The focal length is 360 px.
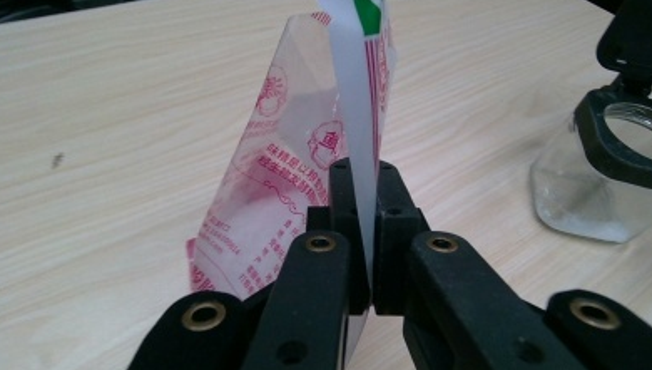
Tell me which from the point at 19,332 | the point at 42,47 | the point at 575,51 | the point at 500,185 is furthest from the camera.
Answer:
the point at 575,51

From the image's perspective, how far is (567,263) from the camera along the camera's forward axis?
0.255 m

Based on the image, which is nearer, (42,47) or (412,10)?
(42,47)

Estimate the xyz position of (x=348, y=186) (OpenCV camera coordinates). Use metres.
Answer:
(0.006, 0.000, 0.101)

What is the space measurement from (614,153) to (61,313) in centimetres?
33.8

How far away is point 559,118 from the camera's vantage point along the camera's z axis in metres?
0.356

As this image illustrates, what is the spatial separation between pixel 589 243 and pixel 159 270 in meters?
0.308

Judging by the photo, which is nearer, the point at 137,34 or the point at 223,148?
the point at 223,148

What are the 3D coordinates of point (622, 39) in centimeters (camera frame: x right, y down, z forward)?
(19.8, -9.7, 23.6)

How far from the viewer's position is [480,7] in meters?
0.488

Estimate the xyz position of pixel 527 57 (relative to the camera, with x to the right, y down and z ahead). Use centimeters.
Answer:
(23.8, -15.0, 42.1)

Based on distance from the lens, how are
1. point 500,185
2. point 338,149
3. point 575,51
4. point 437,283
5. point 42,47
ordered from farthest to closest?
point 575,51 → point 42,47 → point 500,185 → point 338,149 → point 437,283

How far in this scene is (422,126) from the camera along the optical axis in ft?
1.092

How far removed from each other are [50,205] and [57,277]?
58 millimetres

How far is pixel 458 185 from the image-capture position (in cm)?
29.3

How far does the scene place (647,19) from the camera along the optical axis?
227mm

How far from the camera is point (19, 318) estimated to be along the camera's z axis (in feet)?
0.689

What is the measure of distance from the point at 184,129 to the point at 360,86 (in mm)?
270

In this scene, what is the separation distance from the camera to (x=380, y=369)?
8.09 inches

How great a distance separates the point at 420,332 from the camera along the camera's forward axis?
0.075 m

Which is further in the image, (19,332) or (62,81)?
(62,81)
